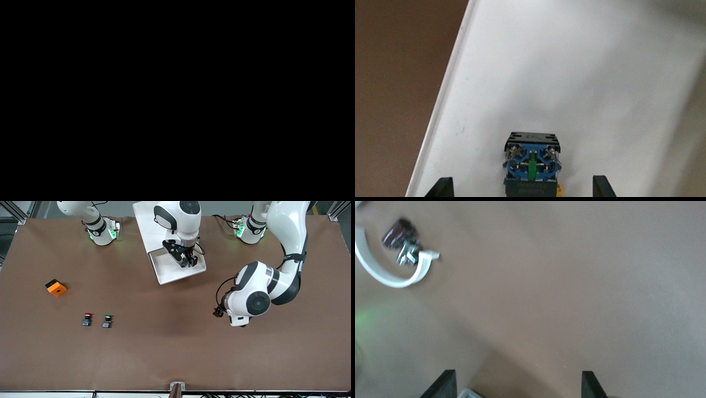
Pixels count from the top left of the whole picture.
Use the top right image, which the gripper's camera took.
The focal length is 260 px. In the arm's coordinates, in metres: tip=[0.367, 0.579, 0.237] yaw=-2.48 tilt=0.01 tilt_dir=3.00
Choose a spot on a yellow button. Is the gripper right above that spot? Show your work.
Yellow button: at (531, 176)
Spot straight below the gripper: (526, 150)
Gap right in the image ~ 0.004 m
Gap up in the image ~ -0.019 m
Image right, in the arm's axes = (cos(yaw), sin(yaw)) = (cos(-2.48), sin(-2.48)) = (-0.789, -0.614)
Image up, in the arm's axes = (-sin(yaw), cos(yaw)) = (0.614, -0.789)
Move = gap right * image right + gap up * image up = 0.004 * (-0.789, -0.614) + (-0.019) * (0.614, -0.789) = (-0.015, 0.013) m
Goal = tip + move = (0.367, 0.579) + (-0.015, 0.013) = (0.352, 0.592) m
Length of the move = sqrt((-0.015)**2 + 0.013**2) = 0.01985 m
Lined up (within 0.02 m)? 0.01985 < 0.02, so yes
